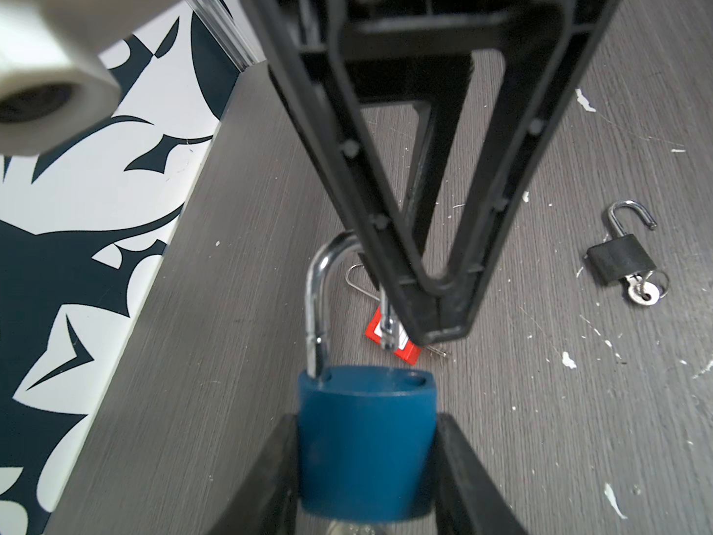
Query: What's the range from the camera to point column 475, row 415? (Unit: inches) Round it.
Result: The depth is 10 in.
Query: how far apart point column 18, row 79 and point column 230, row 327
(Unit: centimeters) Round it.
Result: Roughly 35 cm in a straight line.
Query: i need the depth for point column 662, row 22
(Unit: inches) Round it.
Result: It's roughly 12 in from the lens.
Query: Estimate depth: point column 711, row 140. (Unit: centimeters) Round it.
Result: 25 cm, roughly.
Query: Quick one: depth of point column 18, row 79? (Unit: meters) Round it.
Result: Estimated at 0.06 m.
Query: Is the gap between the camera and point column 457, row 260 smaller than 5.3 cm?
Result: No.
